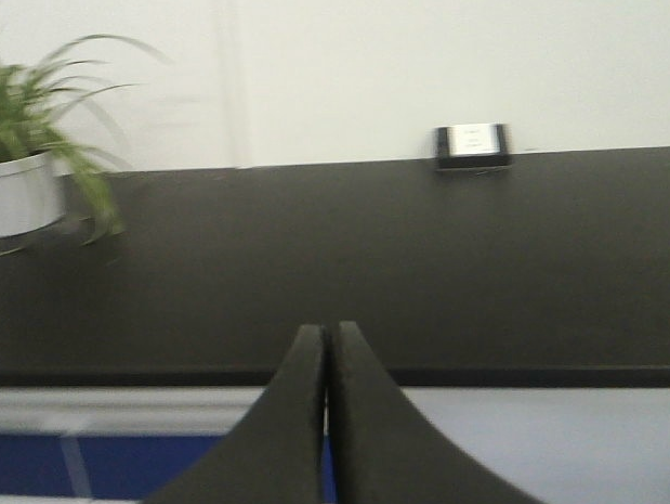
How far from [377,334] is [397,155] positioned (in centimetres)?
71.4

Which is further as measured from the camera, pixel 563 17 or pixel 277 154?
pixel 277 154

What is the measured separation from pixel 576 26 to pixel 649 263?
609 mm

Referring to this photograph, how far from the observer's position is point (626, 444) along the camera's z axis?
0.537 metres

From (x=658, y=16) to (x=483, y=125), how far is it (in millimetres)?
379

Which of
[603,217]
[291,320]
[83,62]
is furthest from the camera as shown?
[83,62]

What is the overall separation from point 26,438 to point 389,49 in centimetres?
92.7

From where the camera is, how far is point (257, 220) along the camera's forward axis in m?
0.853

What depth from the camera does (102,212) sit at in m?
0.871

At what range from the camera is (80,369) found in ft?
1.803

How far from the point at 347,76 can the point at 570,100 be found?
0.470 meters

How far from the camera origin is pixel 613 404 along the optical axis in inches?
20.29

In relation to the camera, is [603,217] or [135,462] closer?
[135,462]

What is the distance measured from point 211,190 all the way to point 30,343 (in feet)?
1.612

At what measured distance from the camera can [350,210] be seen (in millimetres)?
889

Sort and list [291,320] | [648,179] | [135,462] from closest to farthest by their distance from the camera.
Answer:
[135,462]
[291,320]
[648,179]

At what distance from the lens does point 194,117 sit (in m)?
1.186

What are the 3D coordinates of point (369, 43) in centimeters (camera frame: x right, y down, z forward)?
(7.3, -43.4, 109.6)

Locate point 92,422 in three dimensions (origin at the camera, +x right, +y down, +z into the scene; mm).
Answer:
(-237, 166, 531)

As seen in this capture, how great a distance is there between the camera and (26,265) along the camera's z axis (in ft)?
2.459

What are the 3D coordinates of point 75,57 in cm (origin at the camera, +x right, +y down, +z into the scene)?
(-56.8, -42.4, 114.6)

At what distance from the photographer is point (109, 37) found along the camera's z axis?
3.681ft

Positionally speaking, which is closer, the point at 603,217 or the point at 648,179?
the point at 603,217
